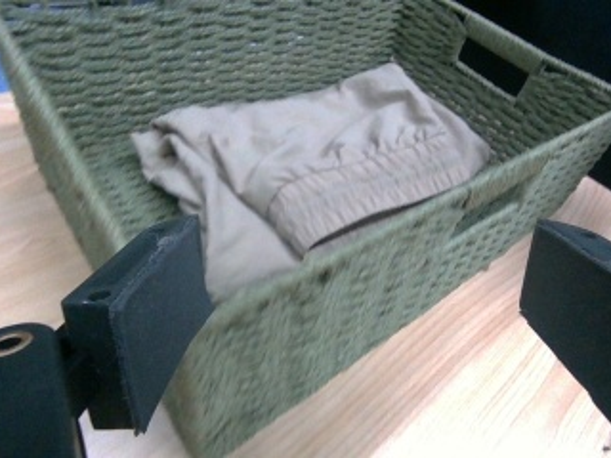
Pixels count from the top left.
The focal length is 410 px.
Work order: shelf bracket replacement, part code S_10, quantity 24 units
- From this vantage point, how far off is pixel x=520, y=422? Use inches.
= 9.4
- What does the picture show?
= A folded beige garment with a gathered band lies in a green woven basket on a light wood-grain surface, with black gripper fingers at the edges.
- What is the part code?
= The part code is S_10.
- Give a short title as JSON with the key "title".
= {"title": "Beige Garment in a Green Woven Basket"}
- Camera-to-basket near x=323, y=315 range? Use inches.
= 6.9
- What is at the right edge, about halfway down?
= It is a black gripper finger.
